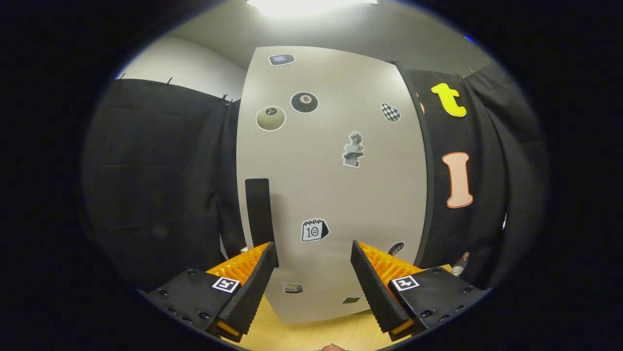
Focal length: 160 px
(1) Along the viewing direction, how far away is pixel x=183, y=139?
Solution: 69.0 centimetres.
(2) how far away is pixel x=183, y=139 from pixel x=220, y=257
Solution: 88.7 centimetres.
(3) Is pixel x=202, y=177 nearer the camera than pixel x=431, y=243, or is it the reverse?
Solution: Pixel x=431, y=243.
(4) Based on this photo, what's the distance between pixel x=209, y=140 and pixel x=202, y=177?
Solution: 29.1 centimetres.
